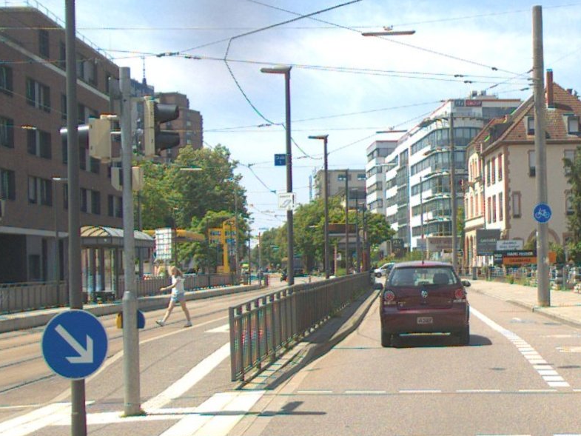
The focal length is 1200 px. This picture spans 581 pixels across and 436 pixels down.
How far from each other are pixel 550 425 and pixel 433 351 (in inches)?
365

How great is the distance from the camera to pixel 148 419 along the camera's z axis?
12309 millimetres

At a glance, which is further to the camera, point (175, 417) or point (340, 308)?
point (340, 308)

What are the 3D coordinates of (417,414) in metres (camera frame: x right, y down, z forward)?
(1.29, 1.90, 12.04)

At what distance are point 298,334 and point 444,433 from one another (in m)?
10.2

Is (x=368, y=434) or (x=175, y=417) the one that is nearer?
(x=368, y=434)

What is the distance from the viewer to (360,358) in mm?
19395

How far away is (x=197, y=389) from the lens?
15120 millimetres

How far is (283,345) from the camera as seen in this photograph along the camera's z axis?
1867 cm

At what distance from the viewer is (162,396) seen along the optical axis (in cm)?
1469

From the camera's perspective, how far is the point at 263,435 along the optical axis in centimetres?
1088

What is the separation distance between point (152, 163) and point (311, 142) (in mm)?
20086

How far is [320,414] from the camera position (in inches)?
481

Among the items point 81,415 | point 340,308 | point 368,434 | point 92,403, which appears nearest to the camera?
point 368,434

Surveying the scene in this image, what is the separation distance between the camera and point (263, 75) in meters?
21.8

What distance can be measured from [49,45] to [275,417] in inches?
2866

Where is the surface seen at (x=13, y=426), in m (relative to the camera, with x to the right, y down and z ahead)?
(-2.80, 2.03, 12.60)

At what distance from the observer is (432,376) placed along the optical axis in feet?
52.8

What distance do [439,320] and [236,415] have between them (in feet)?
28.6

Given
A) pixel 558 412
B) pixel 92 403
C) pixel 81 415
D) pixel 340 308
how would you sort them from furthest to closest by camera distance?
pixel 340 308 > pixel 92 403 > pixel 81 415 > pixel 558 412

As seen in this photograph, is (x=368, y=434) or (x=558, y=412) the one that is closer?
(x=368, y=434)

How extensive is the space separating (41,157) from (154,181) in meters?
70.5

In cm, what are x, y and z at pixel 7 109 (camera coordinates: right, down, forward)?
(-1631, -595, 7271)
